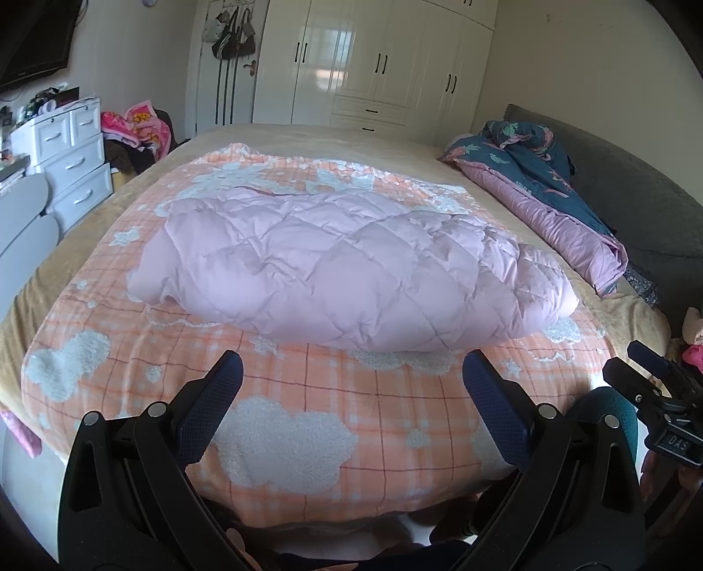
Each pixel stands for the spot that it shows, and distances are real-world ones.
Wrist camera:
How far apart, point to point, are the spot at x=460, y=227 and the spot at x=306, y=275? 26.5cm.
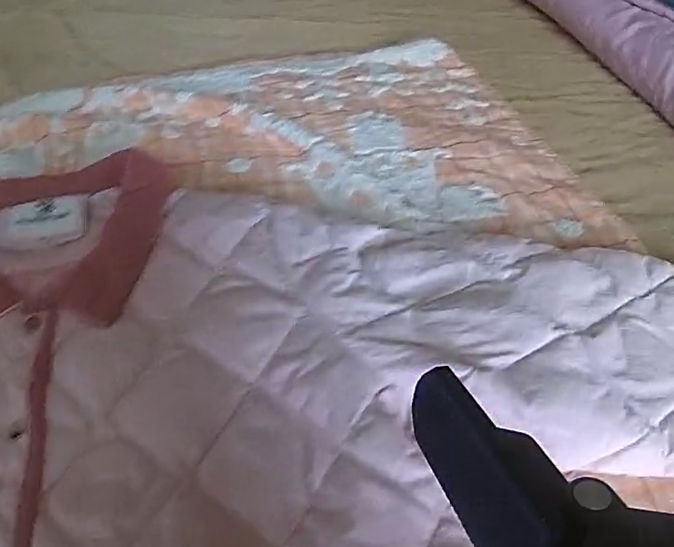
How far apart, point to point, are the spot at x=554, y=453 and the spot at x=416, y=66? 49.7cm.
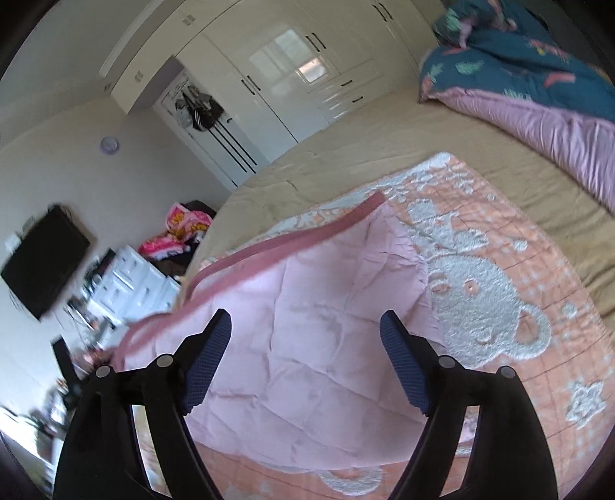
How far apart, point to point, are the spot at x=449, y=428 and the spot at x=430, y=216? 43.4cm.
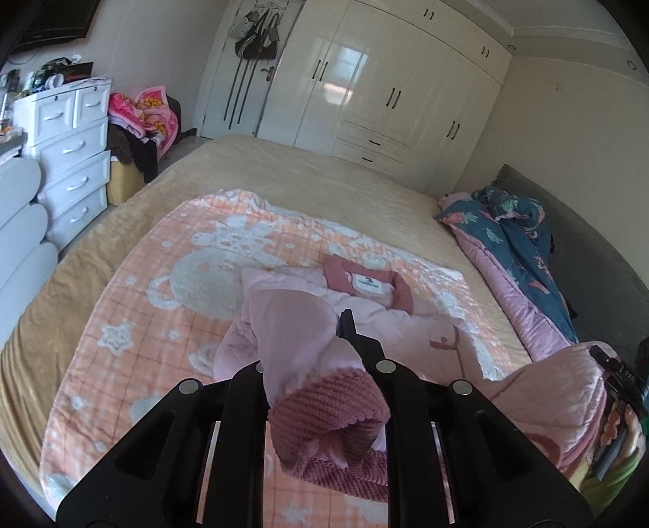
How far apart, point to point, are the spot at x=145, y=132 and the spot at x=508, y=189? 279.6cm.
